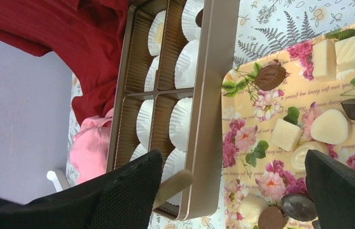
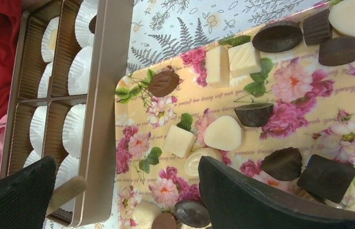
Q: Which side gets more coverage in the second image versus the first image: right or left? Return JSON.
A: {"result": "right"}
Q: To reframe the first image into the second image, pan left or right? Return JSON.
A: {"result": "right"}
